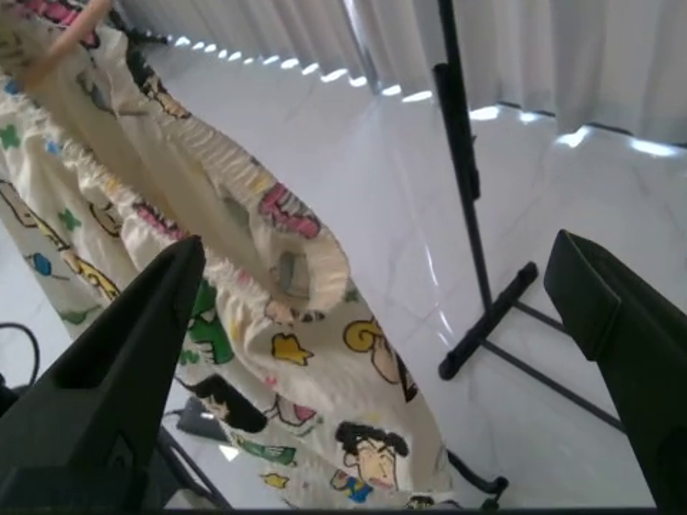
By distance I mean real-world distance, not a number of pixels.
The Euclidean distance from the point at (674, 291) to the point at (458, 308) measures 51 centimetres.
Of the point at (5, 299) and the point at (458, 396), the one in front from the camera's view is the point at (458, 396).
Straight-line distance, the point at (5, 299) to the point at (621, 73): 253 centimetres.
As far as I can tell, the point at (458, 308) is 127 centimetres from the camera.
